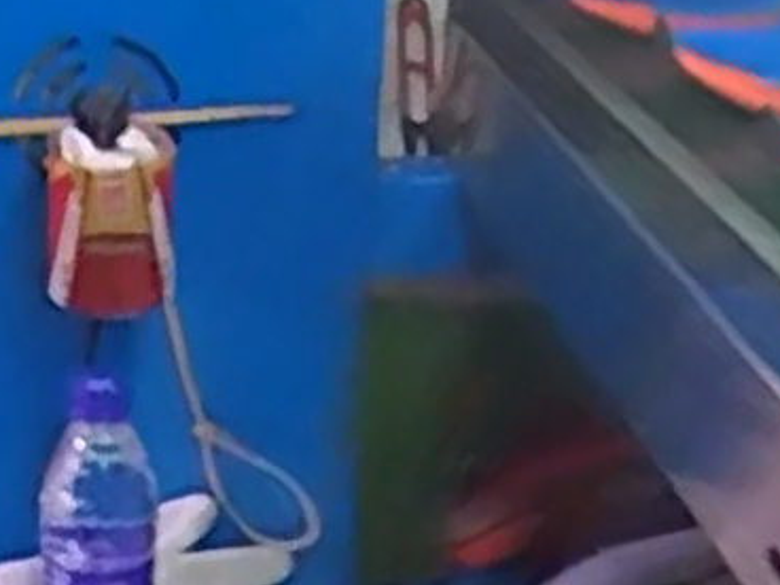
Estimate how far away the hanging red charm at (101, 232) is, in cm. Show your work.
Endpoints: (130, 122), (130, 319)
Actual span: about 10.3 cm
Apparent span = 319 - 122 = 197 px
Focal length: about 1670 px
Depth = focal length * actual span / apparent span = 1670 * 10.3 / 197 = 87.3 cm
